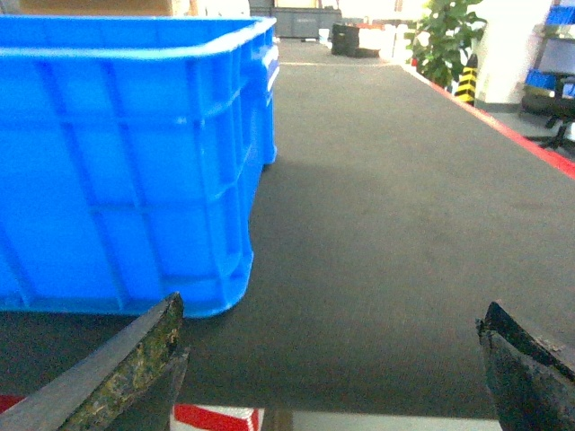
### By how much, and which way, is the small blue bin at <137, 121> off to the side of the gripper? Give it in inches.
left by 3.4 in

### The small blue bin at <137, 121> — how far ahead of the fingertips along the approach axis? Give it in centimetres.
approximately 10.1 cm

